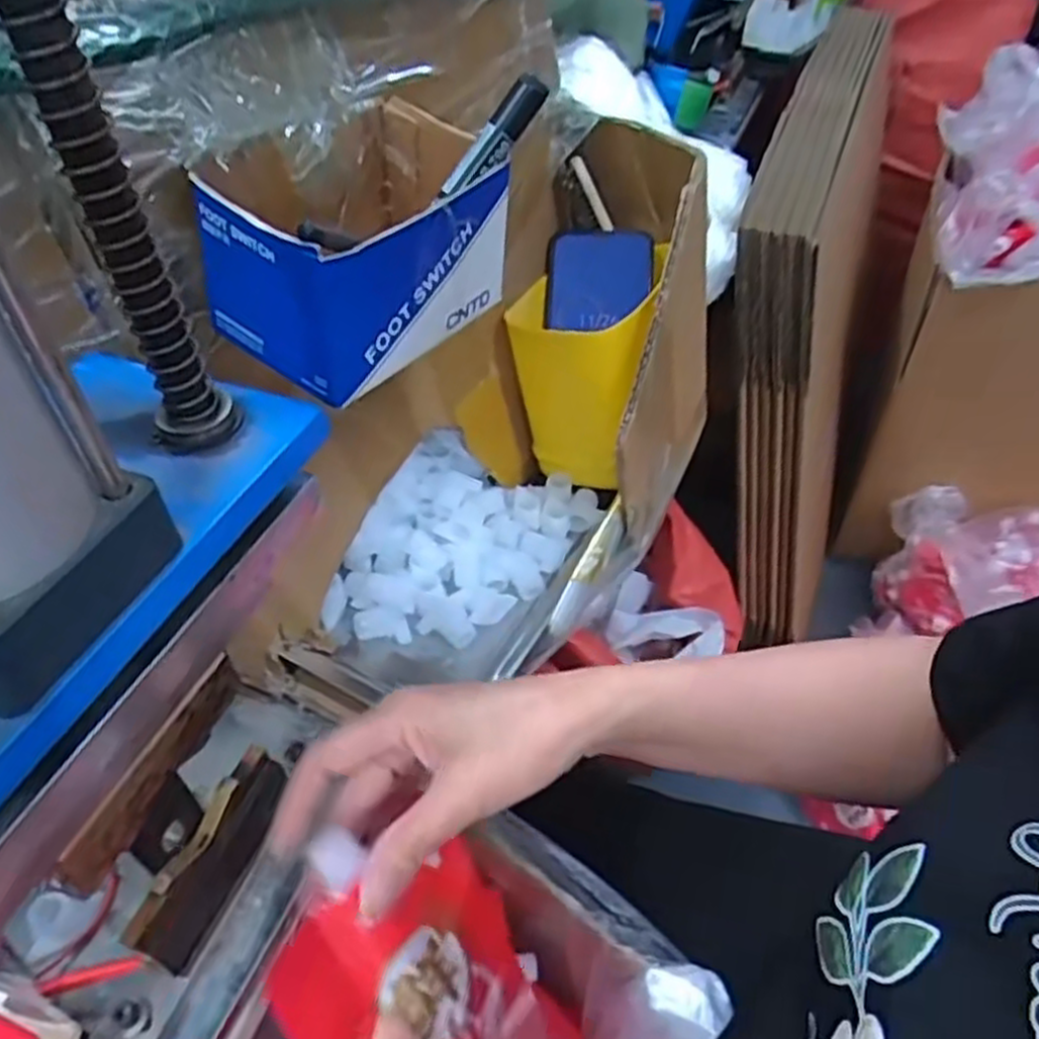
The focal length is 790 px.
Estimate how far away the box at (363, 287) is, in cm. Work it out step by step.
Endpoints: (203, 273), (504, 273)
Real span ≈ 13.6 cm
Span in the image = 504 − 203 = 301 px
Depth = focal length × real span / span in the image = 790 × 13.6 / 301 = 35.7 cm
